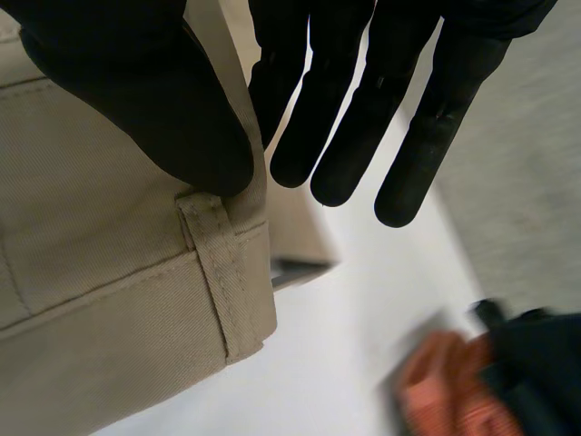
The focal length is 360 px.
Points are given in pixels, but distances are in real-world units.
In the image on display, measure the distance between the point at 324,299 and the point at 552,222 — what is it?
455 mm

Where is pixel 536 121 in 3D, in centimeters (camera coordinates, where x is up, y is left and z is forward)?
(14.1, -37.5, 53.4)

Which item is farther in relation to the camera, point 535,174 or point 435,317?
point 535,174

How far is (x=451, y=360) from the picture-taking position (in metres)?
0.327

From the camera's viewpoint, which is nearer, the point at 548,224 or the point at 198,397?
the point at 198,397

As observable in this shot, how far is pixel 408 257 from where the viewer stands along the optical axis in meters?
0.450

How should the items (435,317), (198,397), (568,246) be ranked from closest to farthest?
(198,397), (435,317), (568,246)

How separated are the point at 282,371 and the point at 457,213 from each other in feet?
1.645

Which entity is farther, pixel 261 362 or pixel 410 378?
pixel 410 378

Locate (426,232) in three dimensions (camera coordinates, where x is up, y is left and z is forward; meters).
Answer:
(-0.027, -0.206, 0.529)

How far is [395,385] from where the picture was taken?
0.332 metres

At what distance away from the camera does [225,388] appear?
210 millimetres

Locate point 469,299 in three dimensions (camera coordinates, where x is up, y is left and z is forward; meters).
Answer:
(-0.136, -0.294, 0.573)

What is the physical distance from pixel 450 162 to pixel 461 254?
0.163 meters

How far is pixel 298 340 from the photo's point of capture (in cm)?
26.5

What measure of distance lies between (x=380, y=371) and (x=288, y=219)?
163 mm

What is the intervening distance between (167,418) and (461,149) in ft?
1.945

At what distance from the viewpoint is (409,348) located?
1.230ft

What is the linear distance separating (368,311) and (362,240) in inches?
2.96

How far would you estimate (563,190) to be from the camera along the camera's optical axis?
532mm

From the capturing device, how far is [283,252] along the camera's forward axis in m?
0.284

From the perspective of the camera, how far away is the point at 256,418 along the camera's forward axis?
218mm

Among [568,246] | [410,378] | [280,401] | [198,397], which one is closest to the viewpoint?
[198,397]
